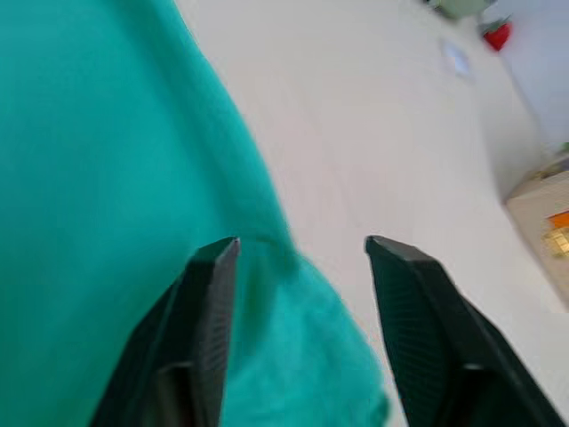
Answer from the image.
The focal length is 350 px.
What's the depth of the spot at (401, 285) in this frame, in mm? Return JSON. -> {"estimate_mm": 77}
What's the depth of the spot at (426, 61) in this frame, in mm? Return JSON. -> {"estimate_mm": 391}
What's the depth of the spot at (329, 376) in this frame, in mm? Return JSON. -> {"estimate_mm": 131}
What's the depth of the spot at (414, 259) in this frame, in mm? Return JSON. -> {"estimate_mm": 76}
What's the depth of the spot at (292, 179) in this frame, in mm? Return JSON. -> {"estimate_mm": 195}
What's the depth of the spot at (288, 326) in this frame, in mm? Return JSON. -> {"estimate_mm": 128}
